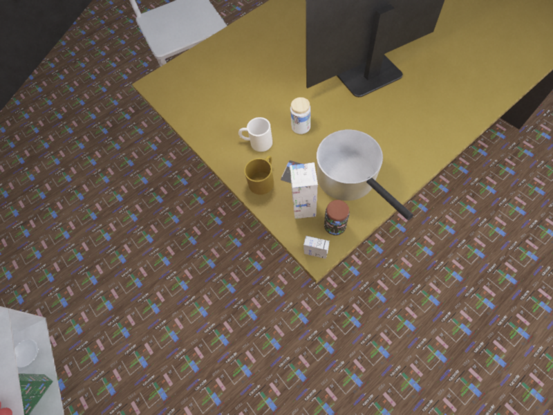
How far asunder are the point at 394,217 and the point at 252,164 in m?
1.015

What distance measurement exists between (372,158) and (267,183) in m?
0.360

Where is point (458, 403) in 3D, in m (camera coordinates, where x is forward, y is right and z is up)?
(1.455, 0.760, -0.818)

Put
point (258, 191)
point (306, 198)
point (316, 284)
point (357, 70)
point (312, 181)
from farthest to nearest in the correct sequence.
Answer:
1. point (316, 284)
2. point (357, 70)
3. point (258, 191)
4. point (306, 198)
5. point (312, 181)

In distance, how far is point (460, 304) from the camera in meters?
1.630

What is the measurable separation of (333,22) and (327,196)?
539 millimetres

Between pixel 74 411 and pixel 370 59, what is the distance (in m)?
1.931

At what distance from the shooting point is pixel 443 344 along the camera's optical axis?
1559 millimetres

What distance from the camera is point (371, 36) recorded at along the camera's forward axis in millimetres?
1199

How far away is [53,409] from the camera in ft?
5.126

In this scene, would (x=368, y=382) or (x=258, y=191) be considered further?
(x=368, y=382)

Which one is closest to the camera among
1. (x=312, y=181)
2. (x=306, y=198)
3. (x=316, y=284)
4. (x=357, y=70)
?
(x=312, y=181)

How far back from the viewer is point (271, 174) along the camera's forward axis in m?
1.112

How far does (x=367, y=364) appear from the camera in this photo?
5.081ft

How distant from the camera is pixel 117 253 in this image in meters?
1.887

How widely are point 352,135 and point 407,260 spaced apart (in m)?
0.884

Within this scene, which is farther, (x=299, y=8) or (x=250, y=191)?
(x=299, y=8)

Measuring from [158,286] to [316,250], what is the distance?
1097mm

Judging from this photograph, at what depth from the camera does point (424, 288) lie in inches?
66.00

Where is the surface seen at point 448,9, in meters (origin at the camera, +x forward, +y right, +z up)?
(1.507, 0.746, 0.856)

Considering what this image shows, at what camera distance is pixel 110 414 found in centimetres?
154.0

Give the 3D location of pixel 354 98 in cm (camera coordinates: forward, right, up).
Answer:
(132.4, 29.8, 41.4)
